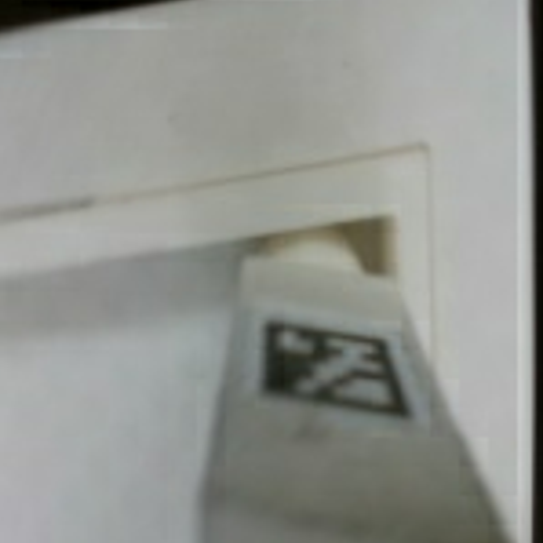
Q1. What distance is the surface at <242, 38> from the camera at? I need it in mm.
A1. Depth: 113 mm.

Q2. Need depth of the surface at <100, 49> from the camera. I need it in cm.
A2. Its depth is about 11 cm.

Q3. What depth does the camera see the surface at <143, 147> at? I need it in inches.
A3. Depth: 5 in.

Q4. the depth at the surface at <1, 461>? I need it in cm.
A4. It's 15 cm away.

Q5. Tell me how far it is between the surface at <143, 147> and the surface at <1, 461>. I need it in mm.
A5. Roughly 73 mm.

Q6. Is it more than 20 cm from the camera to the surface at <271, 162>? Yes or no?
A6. no

